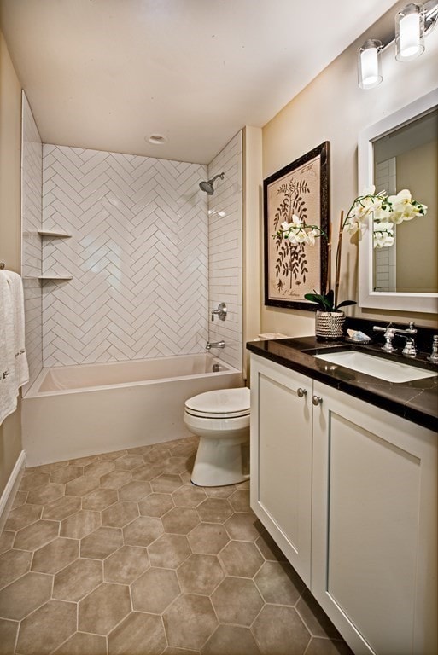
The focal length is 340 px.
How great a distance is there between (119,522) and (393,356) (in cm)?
153

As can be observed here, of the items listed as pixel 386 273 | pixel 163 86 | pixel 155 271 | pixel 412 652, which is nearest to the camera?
pixel 412 652

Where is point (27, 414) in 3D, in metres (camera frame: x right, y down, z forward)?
(-1.26, 0.57, 2.27)

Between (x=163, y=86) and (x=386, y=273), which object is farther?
(x=163, y=86)

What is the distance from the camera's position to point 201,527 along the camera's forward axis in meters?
1.70

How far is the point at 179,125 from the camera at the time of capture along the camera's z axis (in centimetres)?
262

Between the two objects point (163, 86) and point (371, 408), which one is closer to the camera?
point (371, 408)

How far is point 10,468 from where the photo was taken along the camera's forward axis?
6.37 feet

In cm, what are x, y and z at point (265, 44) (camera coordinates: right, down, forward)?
(24, -144, 175)

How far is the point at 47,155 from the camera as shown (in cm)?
297

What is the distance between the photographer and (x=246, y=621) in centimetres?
122

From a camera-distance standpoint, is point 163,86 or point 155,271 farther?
point 155,271

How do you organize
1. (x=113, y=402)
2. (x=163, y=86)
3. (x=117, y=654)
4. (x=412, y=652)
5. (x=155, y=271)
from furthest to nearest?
1. (x=155, y=271)
2. (x=113, y=402)
3. (x=163, y=86)
4. (x=117, y=654)
5. (x=412, y=652)

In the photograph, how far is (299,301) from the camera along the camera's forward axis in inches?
88.4

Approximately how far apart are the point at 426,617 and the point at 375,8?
219 centimetres

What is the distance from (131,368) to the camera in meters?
3.25

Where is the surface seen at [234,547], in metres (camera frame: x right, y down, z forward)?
(0.07, 1.01, 1.57)

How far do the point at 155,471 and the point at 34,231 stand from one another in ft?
6.62

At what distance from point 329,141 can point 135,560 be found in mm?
2317

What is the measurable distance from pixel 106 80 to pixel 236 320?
185 centimetres

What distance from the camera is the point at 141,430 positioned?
258cm

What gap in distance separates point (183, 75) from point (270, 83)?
0.53 m

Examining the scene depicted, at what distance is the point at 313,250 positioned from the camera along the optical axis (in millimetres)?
2076
